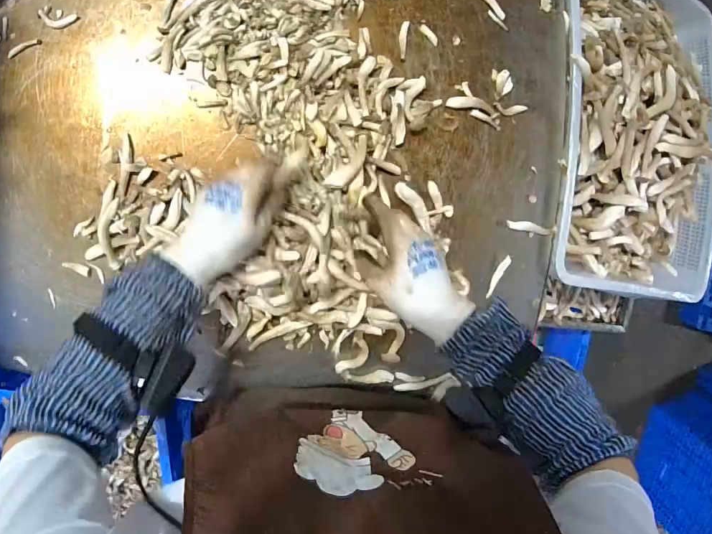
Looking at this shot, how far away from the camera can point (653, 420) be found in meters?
1.593

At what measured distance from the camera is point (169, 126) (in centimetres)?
48.8

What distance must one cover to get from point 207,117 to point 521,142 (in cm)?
42.1

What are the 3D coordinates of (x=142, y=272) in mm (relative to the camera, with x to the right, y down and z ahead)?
(-201, 4, 383)

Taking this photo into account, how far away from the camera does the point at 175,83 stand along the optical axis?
479mm

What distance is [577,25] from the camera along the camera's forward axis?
20.75 inches

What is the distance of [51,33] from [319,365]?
59.7cm

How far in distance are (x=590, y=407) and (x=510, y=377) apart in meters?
0.093

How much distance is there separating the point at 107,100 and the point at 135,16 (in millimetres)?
121

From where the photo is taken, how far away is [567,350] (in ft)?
4.419

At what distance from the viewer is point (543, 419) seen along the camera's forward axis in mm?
383

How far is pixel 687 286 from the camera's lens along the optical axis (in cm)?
65.4

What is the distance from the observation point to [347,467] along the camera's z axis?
0.333 meters

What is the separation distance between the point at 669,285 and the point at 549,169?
1.228 ft

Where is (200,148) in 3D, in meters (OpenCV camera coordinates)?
(-0.185, -0.147, 0.500)

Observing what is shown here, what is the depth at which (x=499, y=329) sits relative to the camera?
433mm

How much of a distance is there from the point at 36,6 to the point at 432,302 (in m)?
0.657

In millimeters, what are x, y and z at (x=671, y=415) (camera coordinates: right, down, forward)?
(1528, 652, 1593)
